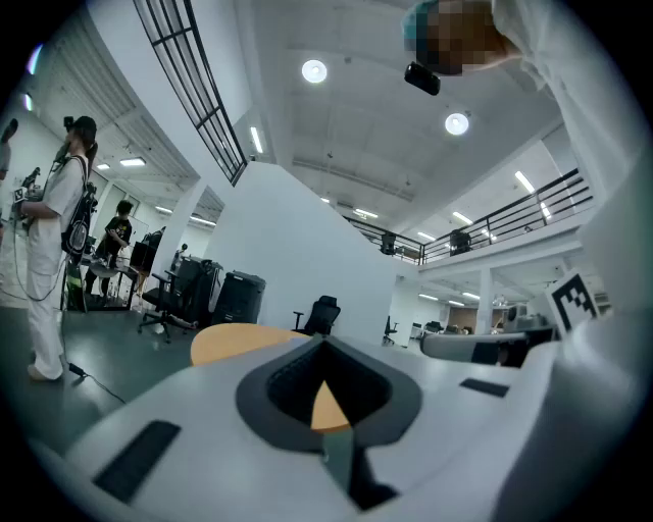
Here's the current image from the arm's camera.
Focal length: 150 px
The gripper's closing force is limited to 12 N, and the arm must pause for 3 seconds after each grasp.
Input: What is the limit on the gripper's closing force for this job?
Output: The limit is 12 N.
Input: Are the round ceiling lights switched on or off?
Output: The round ceiling lights are switched on.
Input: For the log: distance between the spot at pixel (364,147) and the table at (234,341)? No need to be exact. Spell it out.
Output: five hundred eighty-three centimetres
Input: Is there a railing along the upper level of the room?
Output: Yes, there is a railing.
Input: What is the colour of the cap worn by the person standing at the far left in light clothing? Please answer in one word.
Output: Black
